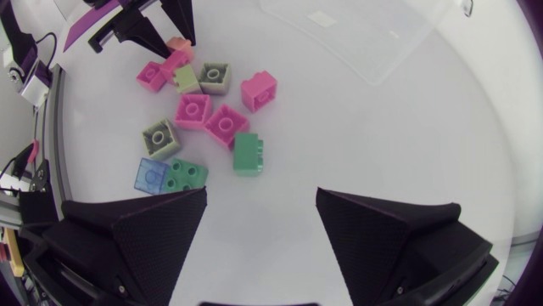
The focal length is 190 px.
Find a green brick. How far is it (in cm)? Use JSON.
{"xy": [248, 153], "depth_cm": 15.5}
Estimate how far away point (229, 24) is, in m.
0.255
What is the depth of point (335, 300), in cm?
13.5
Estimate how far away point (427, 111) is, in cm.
21.1
